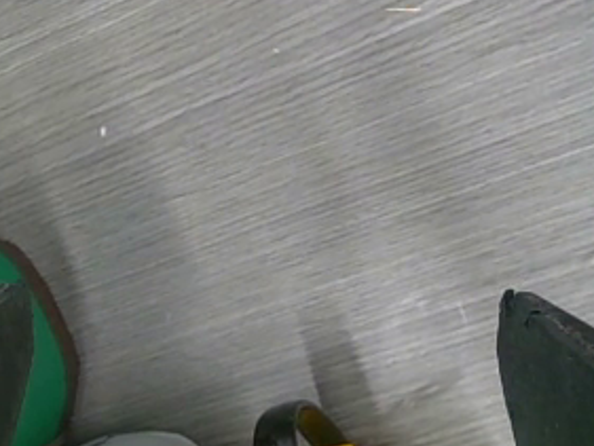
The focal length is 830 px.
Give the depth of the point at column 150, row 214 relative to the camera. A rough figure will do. 13 in
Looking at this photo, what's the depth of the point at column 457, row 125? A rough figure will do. 12 in
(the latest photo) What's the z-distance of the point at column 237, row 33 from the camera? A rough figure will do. 13 in
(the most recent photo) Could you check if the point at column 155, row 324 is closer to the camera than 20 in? yes
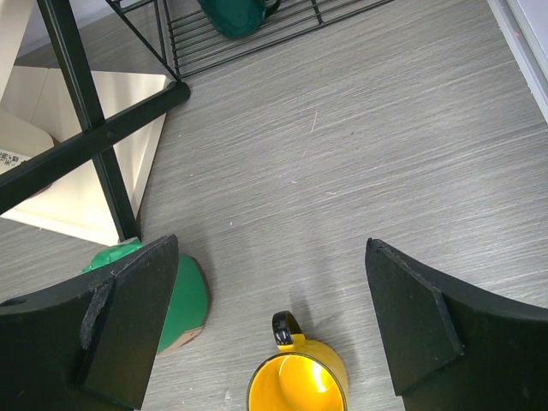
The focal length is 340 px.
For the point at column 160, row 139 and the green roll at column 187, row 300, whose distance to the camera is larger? the point at column 160, row 139
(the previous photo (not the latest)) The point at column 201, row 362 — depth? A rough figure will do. 13 in
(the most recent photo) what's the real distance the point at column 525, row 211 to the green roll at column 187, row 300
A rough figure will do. 14 in
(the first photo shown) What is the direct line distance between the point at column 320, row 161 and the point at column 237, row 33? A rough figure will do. 2 in
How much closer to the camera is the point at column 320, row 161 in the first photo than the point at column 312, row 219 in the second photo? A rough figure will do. 3 in
